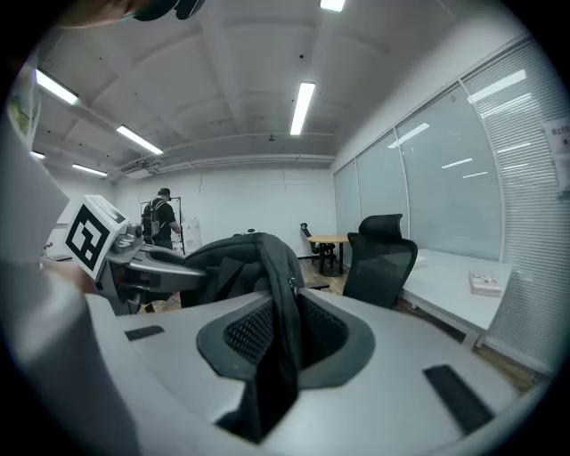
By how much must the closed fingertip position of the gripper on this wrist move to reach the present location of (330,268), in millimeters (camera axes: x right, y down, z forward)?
(912, 915, 2705)

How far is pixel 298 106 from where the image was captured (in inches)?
62.21

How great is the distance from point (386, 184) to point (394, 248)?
4.871 feet

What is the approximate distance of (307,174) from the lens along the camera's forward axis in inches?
136.55

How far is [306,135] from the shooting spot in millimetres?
2947

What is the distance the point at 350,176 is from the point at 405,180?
1366 mm

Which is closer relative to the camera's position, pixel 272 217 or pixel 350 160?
pixel 350 160

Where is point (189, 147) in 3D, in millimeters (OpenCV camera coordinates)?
(-2690, -2069, 2830)

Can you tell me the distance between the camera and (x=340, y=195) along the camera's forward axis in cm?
310.5

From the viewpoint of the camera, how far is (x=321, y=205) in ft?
11.439

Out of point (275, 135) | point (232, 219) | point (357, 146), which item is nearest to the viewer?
point (357, 146)

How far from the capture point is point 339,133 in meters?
2.701

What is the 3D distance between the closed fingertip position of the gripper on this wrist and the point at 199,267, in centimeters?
13.3

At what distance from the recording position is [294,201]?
3.454 meters

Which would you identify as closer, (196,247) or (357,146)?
(357,146)

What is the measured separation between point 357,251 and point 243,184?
3.190 metres

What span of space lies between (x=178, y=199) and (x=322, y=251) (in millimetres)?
2959

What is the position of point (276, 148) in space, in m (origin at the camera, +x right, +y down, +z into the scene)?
(-0.339, -1.979, 3.219)

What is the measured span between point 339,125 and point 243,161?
2.438 m

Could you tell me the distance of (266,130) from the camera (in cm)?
304.4

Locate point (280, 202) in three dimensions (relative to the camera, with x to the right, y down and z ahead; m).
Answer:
(-0.243, -0.563, 3.427)

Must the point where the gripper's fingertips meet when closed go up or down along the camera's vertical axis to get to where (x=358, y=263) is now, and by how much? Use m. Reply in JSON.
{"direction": "down", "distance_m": 0.228}

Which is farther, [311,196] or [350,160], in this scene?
[311,196]

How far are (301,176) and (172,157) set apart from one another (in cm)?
378.7

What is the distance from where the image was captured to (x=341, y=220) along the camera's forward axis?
313.4 cm

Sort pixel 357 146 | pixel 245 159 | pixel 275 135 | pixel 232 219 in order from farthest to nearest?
1. pixel 232 219
2. pixel 245 159
3. pixel 275 135
4. pixel 357 146

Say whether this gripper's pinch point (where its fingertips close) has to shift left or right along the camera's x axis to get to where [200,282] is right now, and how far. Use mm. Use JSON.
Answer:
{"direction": "left", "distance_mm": 107}
